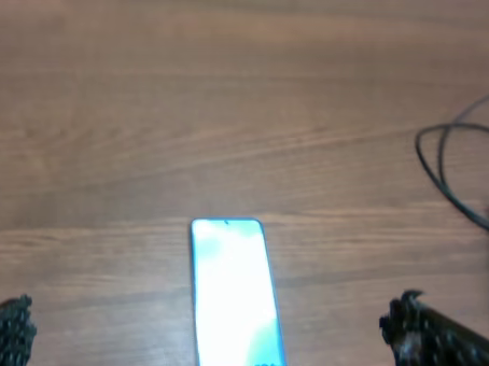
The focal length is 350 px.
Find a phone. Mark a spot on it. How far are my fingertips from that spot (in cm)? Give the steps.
Where the fingertips would meet: at (195, 318), depth ≈ 9.5 cm
Phone: at (239, 346), depth ≈ 30.7 cm
Ahead = object depth − fingertip depth = 30.7 − 9.5 = 21.2 cm
Right of the fingertips ≈ 3.7 cm
Down from the fingertips ≈ 10.0 cm
Distance = √(ahead² + right² + down²) = √(21.2² + 3.7² + 10.0²) = 23.7 cm
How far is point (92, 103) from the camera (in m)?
0.417
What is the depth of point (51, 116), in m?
0.399
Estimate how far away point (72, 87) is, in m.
0.424
